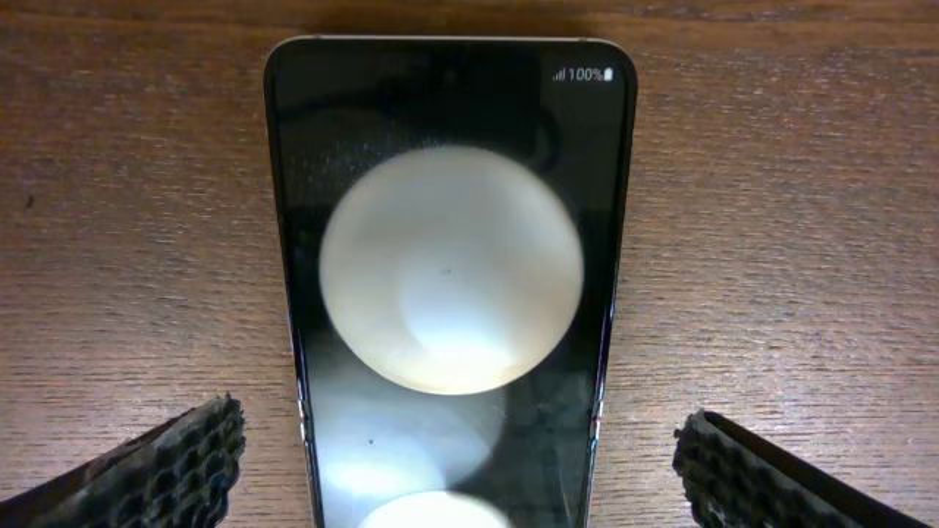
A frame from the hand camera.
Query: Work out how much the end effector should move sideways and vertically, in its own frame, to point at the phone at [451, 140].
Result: left 0.3cm / up 5.3cm
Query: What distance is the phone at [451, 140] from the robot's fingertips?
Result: around 5.8cm
